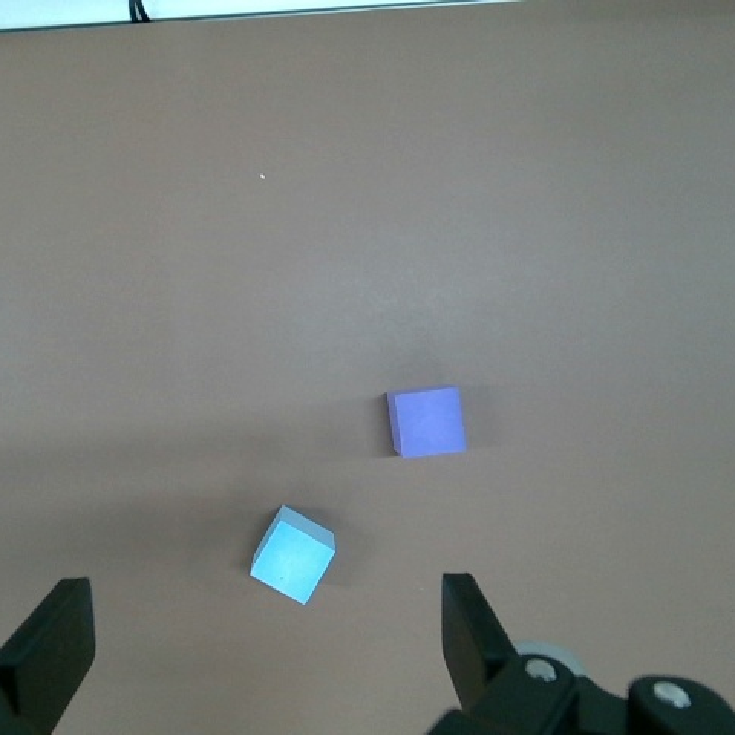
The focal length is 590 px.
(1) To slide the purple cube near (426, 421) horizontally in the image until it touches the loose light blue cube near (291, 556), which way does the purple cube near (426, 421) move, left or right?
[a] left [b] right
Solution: a
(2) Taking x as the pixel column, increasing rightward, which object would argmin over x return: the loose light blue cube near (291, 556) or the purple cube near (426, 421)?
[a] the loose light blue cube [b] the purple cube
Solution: a
